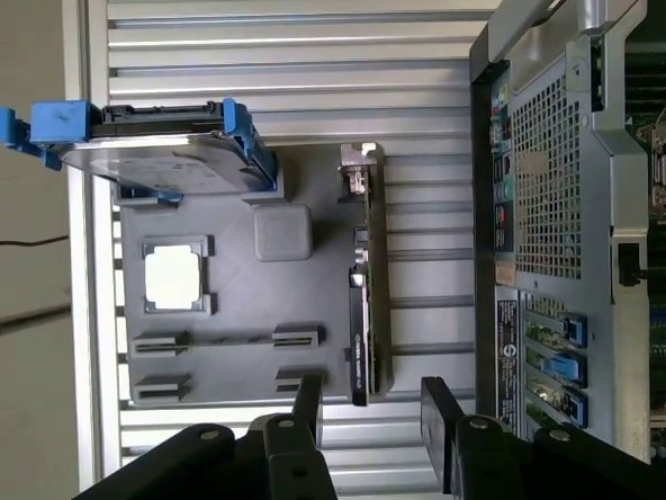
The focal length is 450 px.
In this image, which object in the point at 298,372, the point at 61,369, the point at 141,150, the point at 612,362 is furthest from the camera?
the point at 61,369

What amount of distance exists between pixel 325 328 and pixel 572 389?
0.188m

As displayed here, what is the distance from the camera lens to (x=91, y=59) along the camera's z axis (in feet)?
1.219

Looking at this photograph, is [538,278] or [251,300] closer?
[538,278]

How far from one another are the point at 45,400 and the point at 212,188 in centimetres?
119.0

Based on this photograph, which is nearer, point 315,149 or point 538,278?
point 538,278

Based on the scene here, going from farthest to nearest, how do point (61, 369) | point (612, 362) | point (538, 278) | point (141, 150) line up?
point (61, 369), point (538, 278), point (141, 150), point (612, 362)

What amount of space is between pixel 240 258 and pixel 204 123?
0.540ft

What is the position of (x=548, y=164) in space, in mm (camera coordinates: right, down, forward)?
(126, -50, 257)

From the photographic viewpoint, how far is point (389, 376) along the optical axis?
365 millimetres

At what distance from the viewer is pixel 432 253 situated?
369 millimetres

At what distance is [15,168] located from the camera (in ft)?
3.942

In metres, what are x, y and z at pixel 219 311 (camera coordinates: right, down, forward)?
(-0.092, 0.050, 0.365)

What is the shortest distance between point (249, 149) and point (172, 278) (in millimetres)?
159

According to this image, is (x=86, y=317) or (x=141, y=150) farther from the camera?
(x=86, y=317)

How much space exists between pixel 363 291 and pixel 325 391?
0.120m

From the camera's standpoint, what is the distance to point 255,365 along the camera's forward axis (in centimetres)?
36.5

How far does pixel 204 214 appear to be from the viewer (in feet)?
1.191

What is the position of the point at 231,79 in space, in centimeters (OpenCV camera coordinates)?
(-8.5, -14.2, 37.1)

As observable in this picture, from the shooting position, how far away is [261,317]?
36.5 cm

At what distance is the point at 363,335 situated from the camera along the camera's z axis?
0.291 metres

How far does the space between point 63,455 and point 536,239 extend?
54.26 inches

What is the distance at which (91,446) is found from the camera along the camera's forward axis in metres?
0.374
